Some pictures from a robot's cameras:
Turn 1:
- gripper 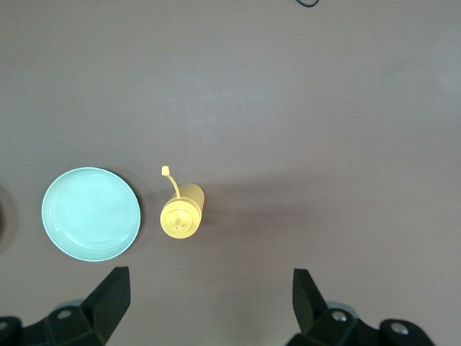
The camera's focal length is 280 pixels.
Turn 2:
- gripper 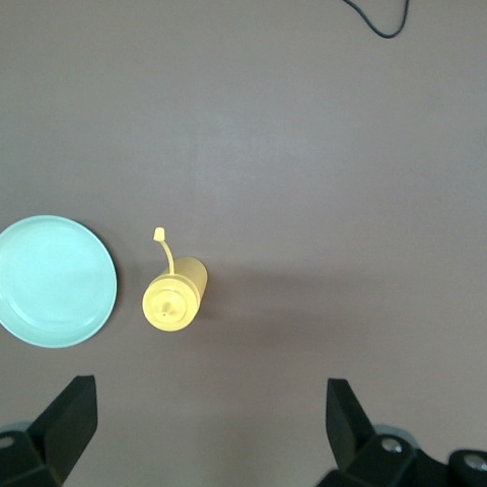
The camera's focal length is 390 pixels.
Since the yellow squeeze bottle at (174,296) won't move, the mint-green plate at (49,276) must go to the right in the image to meet it.
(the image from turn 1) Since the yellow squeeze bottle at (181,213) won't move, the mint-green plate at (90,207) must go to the right in the image to meet it.
